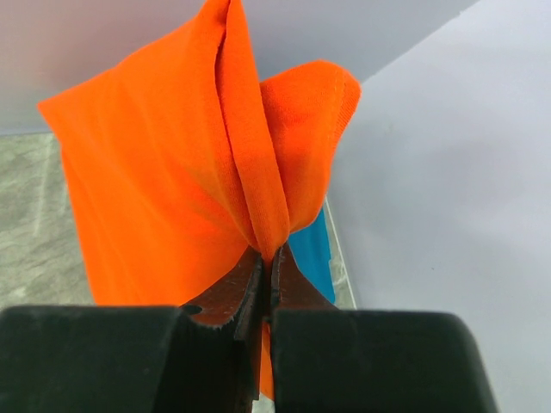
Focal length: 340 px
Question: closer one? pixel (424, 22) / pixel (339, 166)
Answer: pixel (424, 22)

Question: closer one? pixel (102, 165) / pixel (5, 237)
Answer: pixel (102, 165)

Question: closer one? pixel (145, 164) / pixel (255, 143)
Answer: pixel (255, 143)

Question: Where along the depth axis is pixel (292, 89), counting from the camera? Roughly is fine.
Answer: ~13 cm

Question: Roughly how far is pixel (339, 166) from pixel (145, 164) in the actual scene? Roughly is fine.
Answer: ~32 cm

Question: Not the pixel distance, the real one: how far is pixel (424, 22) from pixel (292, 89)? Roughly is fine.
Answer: ~21 cm

